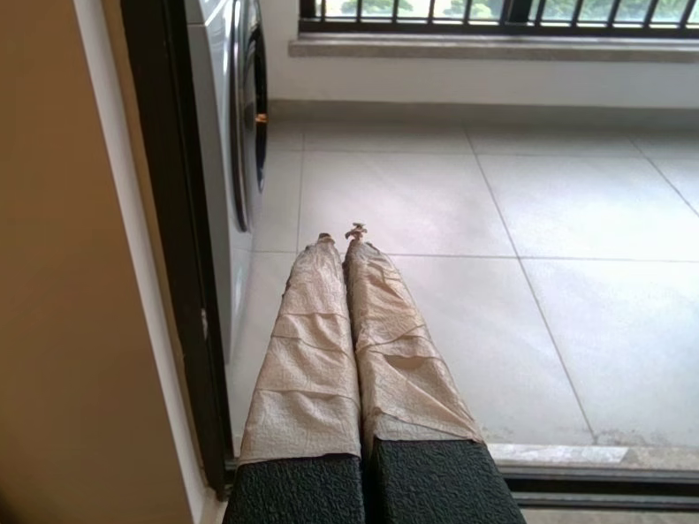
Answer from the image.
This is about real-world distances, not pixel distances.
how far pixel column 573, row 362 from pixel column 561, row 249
~37.6 cm
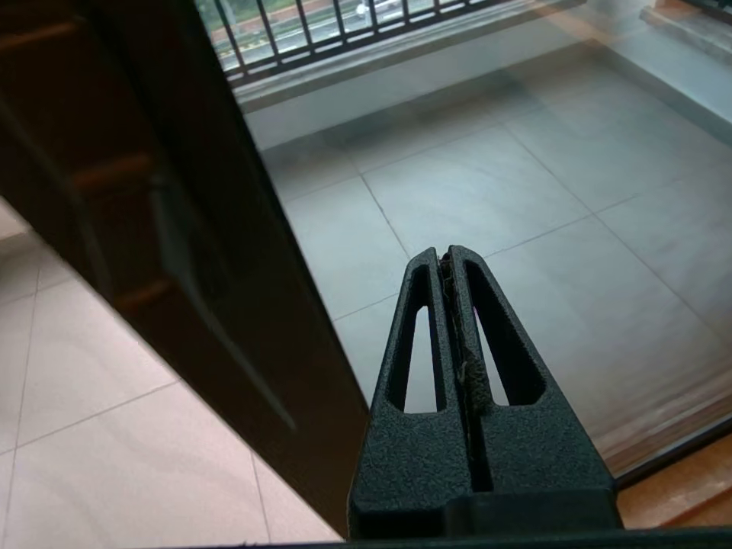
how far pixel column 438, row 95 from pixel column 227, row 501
~141.7 cm
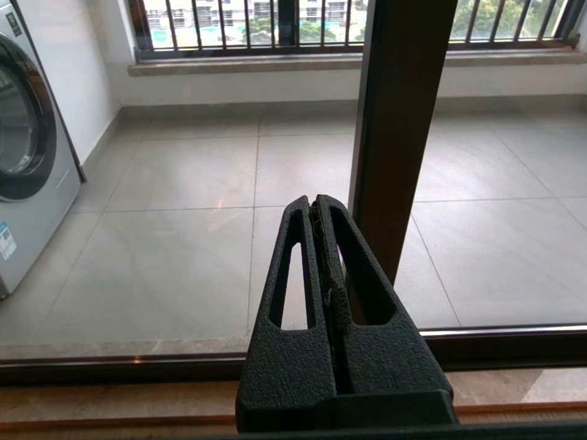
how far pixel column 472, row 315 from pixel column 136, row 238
~112.7 cm
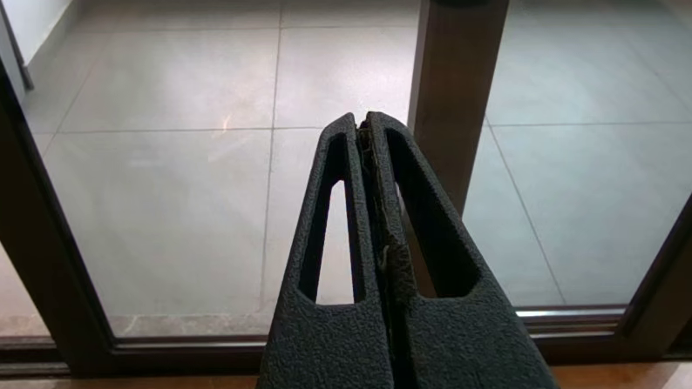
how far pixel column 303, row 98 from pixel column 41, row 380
~84.7 cm
